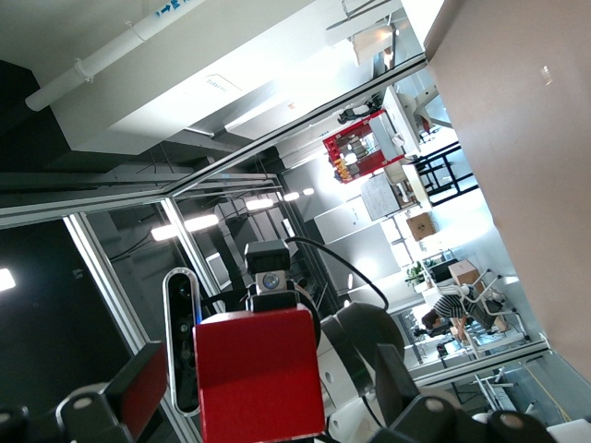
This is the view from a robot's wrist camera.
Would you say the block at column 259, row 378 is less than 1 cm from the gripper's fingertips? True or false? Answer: false
